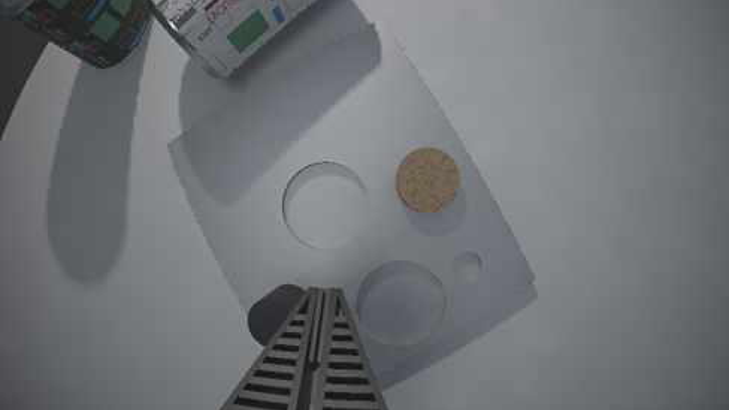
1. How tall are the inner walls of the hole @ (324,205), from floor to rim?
5 millimeters
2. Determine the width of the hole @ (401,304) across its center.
52 millimeters
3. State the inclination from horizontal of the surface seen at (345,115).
0 deg
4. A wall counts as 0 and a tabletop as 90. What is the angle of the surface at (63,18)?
0 deg
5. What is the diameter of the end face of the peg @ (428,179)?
36 millimeters
